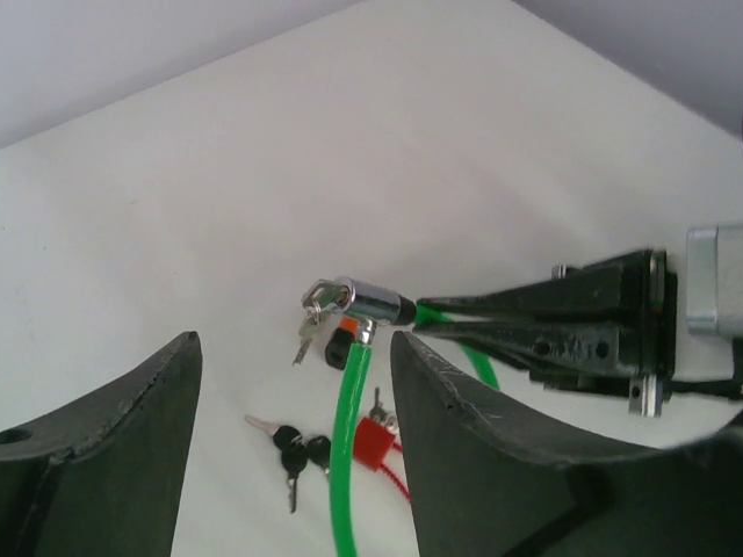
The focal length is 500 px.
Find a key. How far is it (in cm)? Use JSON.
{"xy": [295, 453], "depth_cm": 41.2}
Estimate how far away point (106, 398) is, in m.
0.092
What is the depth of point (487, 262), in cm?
51.5
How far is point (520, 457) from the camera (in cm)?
6.1
